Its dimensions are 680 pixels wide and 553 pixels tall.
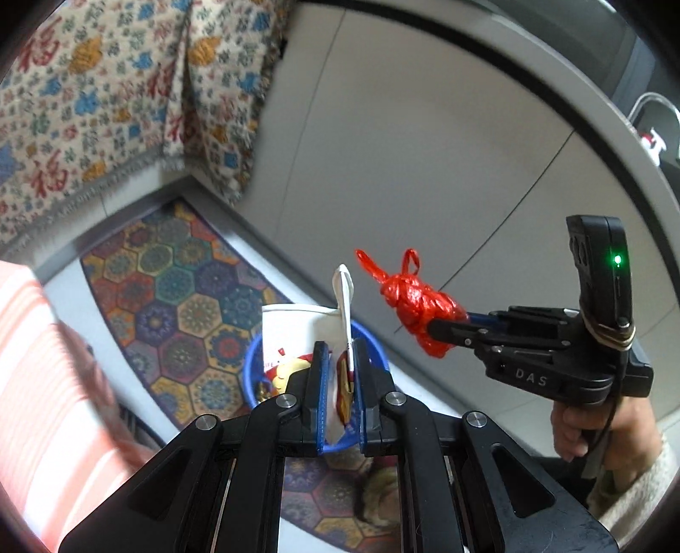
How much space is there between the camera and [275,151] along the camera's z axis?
56.0 cm

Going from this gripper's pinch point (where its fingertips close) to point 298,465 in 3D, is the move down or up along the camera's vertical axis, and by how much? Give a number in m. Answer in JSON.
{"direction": "down", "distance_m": 0.375}

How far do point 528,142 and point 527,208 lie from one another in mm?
88

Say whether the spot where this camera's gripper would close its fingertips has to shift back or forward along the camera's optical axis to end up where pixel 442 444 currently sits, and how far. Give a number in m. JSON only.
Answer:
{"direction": "back", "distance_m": 0.070}

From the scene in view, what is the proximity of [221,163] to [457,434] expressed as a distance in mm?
756

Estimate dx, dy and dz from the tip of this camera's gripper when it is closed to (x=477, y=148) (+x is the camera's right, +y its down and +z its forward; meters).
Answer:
(0.192, -0.220, 0.163)

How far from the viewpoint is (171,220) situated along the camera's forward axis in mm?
768

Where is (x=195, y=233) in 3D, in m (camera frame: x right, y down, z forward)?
(-0.474, -0.162, 0.774)

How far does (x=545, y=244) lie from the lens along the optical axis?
268 millimetres

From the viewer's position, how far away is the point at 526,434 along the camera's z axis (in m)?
0.399

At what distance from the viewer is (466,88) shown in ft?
0.837

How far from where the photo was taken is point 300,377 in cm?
9.6

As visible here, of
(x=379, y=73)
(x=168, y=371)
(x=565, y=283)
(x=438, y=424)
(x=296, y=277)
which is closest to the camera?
(x=438, y=424)

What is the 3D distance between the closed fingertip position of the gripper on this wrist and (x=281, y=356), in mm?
43

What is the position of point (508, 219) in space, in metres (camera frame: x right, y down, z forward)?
(0.235, -0.087, 0.305)

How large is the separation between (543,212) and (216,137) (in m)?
0.712

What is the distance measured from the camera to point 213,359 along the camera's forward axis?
575mm

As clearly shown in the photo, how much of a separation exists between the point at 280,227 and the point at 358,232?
265 mm

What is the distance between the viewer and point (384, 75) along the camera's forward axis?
1.080 ft

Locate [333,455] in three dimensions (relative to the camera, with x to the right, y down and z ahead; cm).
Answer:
(-1.3, 40.1, 51.7)

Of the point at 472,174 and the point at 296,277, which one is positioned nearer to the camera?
the point at 472,174

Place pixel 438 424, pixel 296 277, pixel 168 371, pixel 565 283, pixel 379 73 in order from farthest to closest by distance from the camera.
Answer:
pixel 296 277 > pixel 168 371 > pixel 379 73 > pixel 565 283 > pixel 438 424

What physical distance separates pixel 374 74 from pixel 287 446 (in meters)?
0.487

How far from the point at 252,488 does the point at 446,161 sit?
1.366ft

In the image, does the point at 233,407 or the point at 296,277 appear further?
the point at 296,277

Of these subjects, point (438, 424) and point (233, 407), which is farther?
point (233, 407)

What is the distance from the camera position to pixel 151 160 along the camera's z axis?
59.5 centimetres
